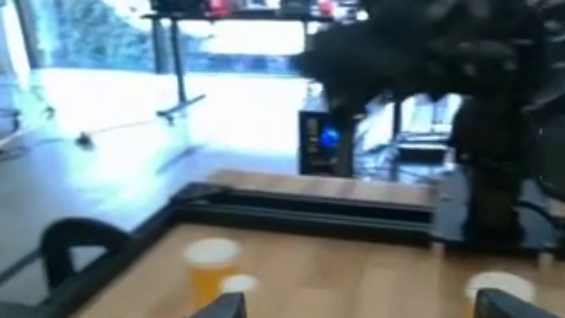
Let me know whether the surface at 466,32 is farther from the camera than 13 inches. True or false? True
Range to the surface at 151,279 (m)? Roughly 0.571 metres.
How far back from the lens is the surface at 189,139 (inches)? Estimated at 154.8 inches.
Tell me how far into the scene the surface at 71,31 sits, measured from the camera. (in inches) Somewhere near 184.6 inches.
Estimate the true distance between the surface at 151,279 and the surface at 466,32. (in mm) Looks like 370 millimetres.
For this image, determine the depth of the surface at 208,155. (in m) The camera is 3.579 metres from the surface at 208,155.
